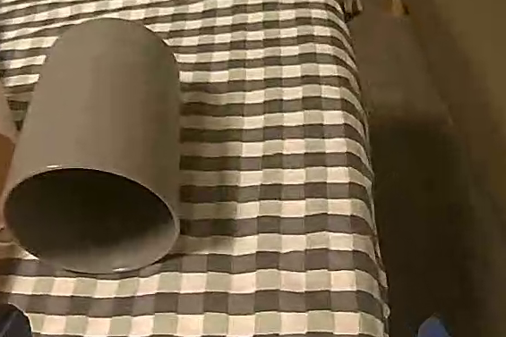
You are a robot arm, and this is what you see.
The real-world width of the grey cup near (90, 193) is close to 0.063 m.
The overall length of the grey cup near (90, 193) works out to 0.114 m.
